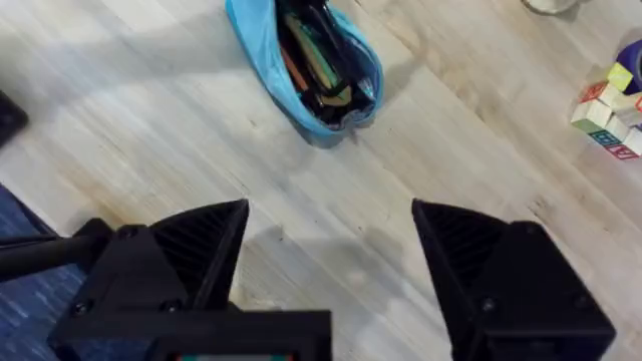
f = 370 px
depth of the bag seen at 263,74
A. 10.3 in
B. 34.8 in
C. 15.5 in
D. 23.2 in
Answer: C
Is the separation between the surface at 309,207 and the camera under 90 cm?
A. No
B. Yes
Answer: B
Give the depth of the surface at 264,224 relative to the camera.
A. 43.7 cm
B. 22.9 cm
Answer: A
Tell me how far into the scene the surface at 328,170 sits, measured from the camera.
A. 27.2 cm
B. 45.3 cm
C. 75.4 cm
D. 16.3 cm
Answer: B
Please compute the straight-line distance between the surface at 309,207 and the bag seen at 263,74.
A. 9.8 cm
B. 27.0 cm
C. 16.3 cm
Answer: C
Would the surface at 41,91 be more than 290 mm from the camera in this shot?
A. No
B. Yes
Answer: B
